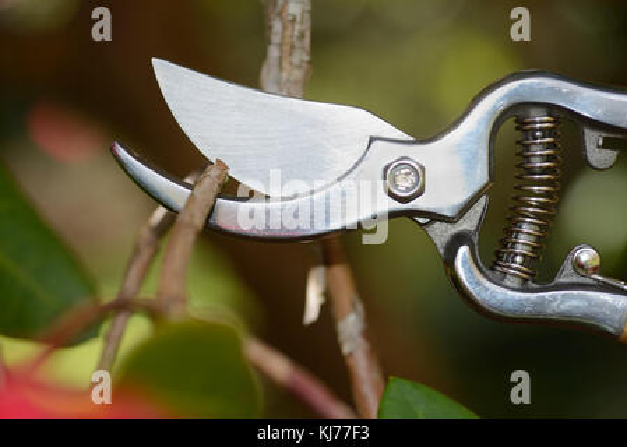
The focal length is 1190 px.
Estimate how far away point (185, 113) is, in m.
0.289
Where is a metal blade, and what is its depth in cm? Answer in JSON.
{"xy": [270, 132], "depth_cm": 29.1}
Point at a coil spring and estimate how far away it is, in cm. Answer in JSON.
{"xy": [531, 197], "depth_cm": 29.2}
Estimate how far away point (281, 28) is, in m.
0.316
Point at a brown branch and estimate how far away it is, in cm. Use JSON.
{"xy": [137, 275], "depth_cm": 32.5}
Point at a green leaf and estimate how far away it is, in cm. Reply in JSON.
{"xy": [194, 372], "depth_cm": 24.4}
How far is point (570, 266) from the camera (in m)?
0.297
